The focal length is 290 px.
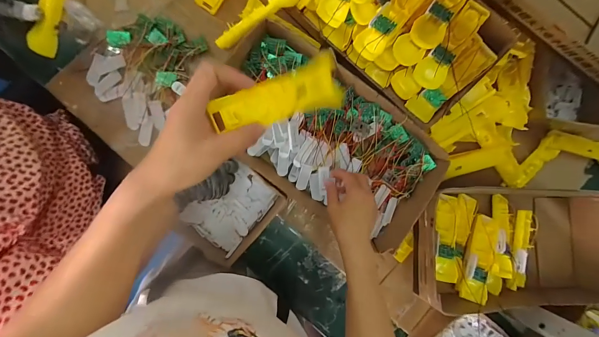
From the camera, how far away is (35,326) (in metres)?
0.249

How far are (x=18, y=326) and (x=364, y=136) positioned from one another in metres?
0.502

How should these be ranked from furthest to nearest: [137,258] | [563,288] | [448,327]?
[563,288] > [448,327] > [137,258]

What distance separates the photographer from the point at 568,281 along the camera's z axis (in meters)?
0.622

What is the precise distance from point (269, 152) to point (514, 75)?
0.536 meters

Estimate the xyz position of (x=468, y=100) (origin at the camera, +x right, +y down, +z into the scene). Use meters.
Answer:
(0.341, -0.137, 0.578)

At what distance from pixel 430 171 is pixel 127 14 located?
62.8 cm

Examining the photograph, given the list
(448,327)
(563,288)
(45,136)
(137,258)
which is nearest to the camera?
(137,258)

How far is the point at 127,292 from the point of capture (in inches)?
11.35

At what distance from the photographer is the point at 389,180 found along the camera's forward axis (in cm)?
54.1

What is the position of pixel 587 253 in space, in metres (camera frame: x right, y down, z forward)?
(0.584, 0.172, 0.583)

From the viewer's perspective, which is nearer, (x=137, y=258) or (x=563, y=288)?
(x=137, y=258)

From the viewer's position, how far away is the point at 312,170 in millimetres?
534

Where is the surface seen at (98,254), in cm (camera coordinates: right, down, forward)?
(-17.8, 7.6, 25.4)

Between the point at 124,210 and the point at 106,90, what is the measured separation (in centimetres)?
38.7

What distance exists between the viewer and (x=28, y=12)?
41.0 cm

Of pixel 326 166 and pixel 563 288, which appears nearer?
pixel 326 166

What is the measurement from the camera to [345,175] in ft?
1.542

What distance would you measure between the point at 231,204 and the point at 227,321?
0.297 meters

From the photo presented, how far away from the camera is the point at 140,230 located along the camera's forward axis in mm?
260

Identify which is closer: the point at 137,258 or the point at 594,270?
the point at 137,258

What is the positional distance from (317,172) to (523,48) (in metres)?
0.481

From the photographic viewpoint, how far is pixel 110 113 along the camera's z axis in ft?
1.770
